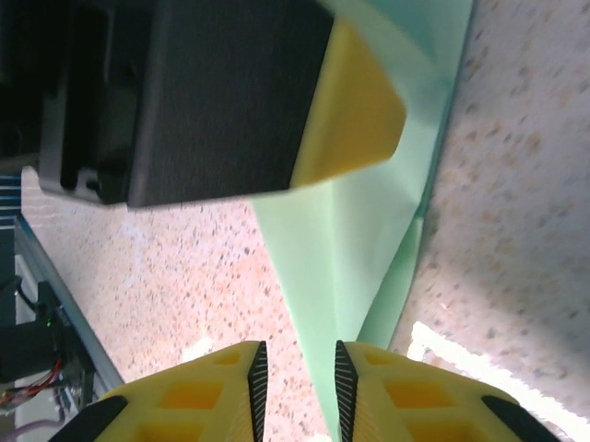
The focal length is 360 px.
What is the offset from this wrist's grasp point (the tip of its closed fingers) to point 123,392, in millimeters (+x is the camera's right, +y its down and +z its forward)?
(-32, -4, -29)

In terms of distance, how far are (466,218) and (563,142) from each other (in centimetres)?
3.2

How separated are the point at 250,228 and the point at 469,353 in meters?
0.112

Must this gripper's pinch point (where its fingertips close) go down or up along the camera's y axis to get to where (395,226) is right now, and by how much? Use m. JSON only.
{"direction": "up", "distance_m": 0.034}

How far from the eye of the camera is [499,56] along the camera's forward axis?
4.02 inches

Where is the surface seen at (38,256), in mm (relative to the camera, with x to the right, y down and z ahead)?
(-387, 48, 536)

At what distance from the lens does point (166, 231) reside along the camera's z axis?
0.247 metres

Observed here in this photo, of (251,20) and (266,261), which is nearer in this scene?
(251,20)

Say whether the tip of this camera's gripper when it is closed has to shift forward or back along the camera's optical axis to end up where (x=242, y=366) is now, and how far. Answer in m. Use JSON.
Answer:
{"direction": "back", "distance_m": 0.019}

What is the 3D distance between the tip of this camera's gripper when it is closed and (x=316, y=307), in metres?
0.065

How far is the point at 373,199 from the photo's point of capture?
0.439 feet

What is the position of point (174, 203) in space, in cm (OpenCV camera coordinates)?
(-2.5, -0.4, 7.5)

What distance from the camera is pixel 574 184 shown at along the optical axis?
92mm

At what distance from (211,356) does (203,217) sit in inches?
5.69

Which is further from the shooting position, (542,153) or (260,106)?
(542,153)

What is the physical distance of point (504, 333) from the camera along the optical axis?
0.106m

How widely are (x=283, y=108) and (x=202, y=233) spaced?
15.6 cm

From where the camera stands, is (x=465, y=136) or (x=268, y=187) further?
(x=465, y=136)

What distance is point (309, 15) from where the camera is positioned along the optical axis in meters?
0.067

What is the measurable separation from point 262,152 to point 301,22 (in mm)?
25

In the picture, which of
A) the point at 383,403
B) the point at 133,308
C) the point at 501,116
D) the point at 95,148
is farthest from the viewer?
the point at 133,308

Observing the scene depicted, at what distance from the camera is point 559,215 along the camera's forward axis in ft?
0.312

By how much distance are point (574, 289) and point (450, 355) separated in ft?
0.138

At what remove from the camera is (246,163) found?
0.074m

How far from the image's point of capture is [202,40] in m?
0.066

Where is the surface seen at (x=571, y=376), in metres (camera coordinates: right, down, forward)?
(0.074, 0.041, 0.096)

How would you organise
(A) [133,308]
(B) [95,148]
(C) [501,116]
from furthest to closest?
1. (A) [133,308]
2. (C) [501,116]
3. (B) [95,148]
